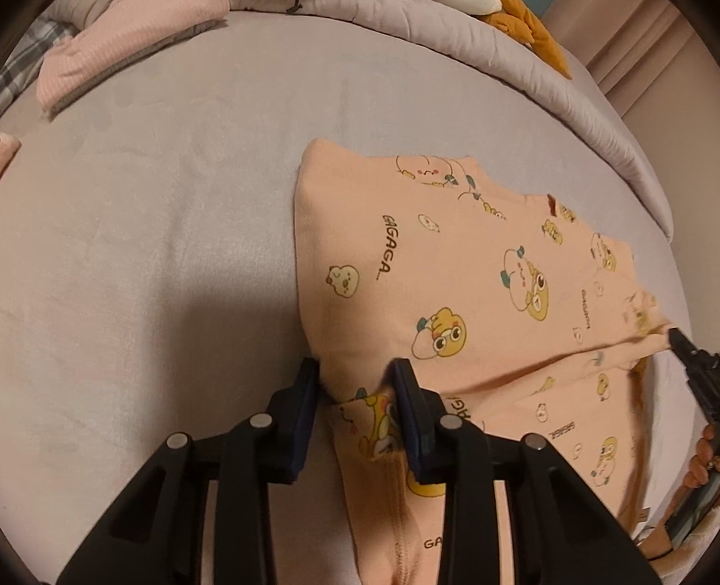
Relative to the camera, the spot at (204,145) sits at a depth of 14.2 centimetres.
The estimated depth of the spot at (276,90) from the camera is 17.8 centimetres.
From the viewpoint, the spot at (219,87) is farther than the spot at (426,319) by approximately 3.9 centimetres.
In terms of distance to the camera, between the spot at (493,337) and the spot at (366,421) the larger belongs to the spot at (493,337).
The spot at (357,515) appears at a camera distance of 9.6 centimetres.
The spot at (219,87) lies at a distance from the spot at (276,90) of about 4.9 centimetres.
The actual distance between the spot at (493,337) and the spot at (426,319) is close to 4.3 centimetres.
